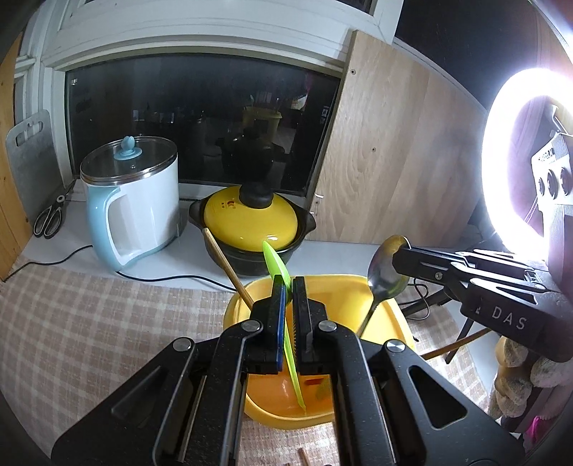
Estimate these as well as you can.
Point to the metal spoon, then give the depth in mm.
Answer:
<386, 276>, 149 millimetres
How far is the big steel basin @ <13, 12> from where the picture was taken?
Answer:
Big steel basin not found
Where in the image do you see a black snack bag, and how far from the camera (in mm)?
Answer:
Not found
Estimate how far pixel <161, 219> lies from the yellow lid @ <250, 222> in the physical scene.
Answer:
140 millimetres
Point to the yellow basin.
Answer:
<322, 280>
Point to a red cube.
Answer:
Can't see any red cube
